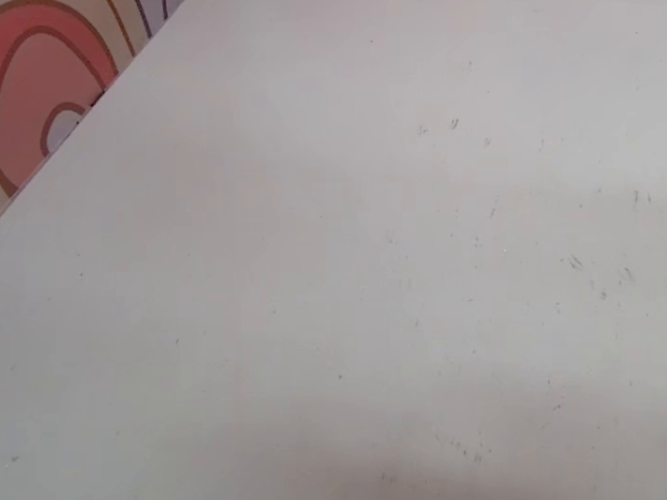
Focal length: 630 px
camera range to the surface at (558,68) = 27.1 cm
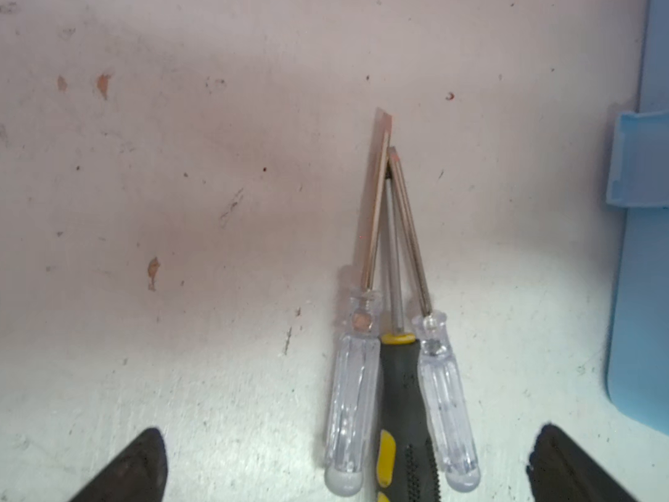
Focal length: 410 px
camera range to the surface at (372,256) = 18.0 cm
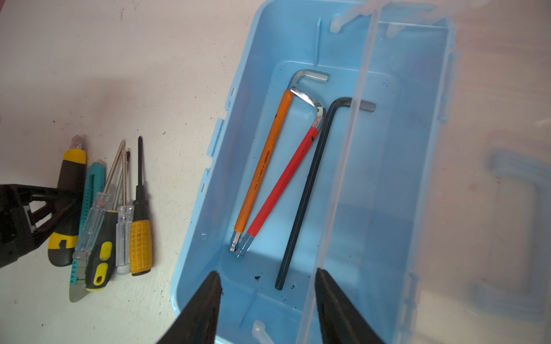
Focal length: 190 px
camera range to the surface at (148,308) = 22.3 cm
